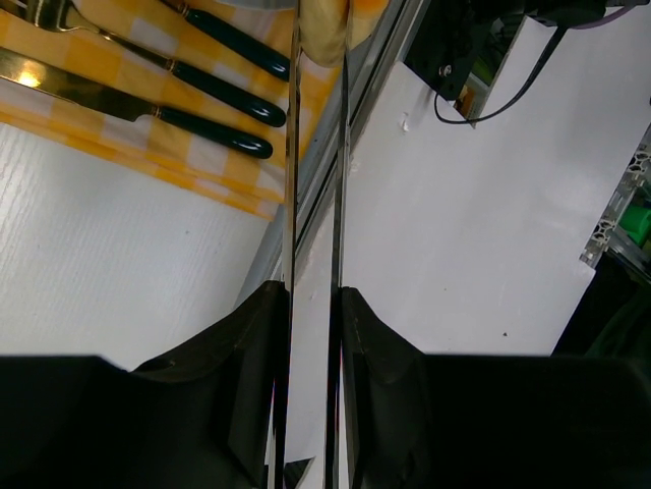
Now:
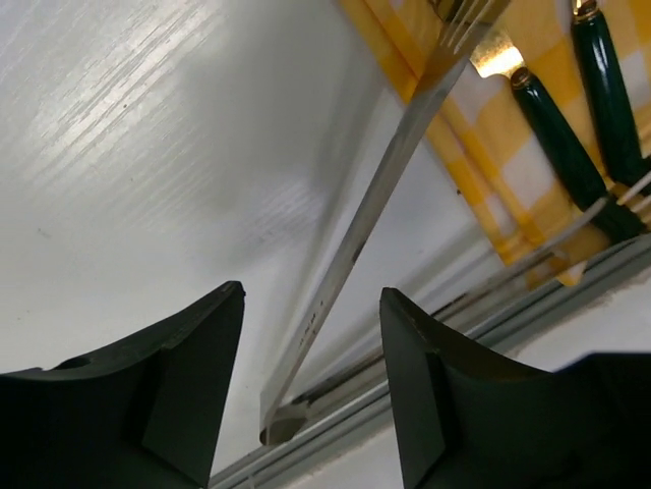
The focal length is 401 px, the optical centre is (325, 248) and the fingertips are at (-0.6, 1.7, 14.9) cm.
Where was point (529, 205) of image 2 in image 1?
[221, 172]
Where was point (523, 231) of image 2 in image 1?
[232, 188]
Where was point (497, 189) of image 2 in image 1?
[192, 174]
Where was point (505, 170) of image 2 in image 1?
[189, 162]
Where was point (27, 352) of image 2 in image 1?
out of view
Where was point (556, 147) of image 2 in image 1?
[217, 133]
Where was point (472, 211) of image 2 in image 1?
[194, 192]
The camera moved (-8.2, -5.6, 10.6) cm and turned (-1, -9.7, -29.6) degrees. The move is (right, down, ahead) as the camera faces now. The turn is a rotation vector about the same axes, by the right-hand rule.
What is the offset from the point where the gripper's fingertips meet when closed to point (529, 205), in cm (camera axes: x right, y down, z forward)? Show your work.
Match in image 1: (221, 172)
Lens distortion: small
Corrected for the turn = (221, 172) rotated by (1, 9.7, 29.6) degrees = (339, 143)
Shift in x = 339 - 529 = -190 px
Pixels from centre = 339 - 325 = 14 px
Depth = (focal length * move right - pixels from centre * move ahead) / shift = (401 * (-8.2) - 14 * 10.6) / (-190) = (-3288.2 - 148.4) / (-190) = -3436.6 / (-190) = 18.1 cm
Right of the camera = (x - centre x) * depth / focal length = (529 - 325) * 18.1 / 401 = 9.2 cm
Down from the camera = (y - centre y) * depth / focal length = (205 - 248) * 18.1 / 401 = -1.9 cm
Offset = (right, down, depth) - fingertips = (9.2, -1.9, 18.1) - (-0.6, 1.7, 14.9) = (9.8, -3.6, 3.2) cm
Between the fingers? no
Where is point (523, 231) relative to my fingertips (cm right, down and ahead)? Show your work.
Match in image 1: (232, 188)
Lens distortion: small
Corrected for the turn = (232, 188) rotated by (1, 9.7, 29.6) degrees = (341, 162)
Shift in x = 341 - 523 = -182 px
Pixels from centre = 341 - 325 = 16 px
Depth = (focal length * move right - pixels from centre * move ahead) / shift = (401 * (-8.2) - 16 * 10.6) / (-182) = (-3288.2 - 169.6) / (-182) = -3457.8 / (-182) = 19.0 cm
Right of the camera = (x - centre x) * depth / focal length = (523 - 325) * 19.0 / 401 = 9.4 cm
Down from the camera = (y - centre y) * depth / focal length = (231 - 248) * 19.0 / 401 = -0.8 cm
Offset = (right, down, depth) - fingertips = (9.4, -0.8, 19.0) - (-0.6, 1.7, 14.9) = (10.0, -2.5, 4.1) cm
Between the fingers? no
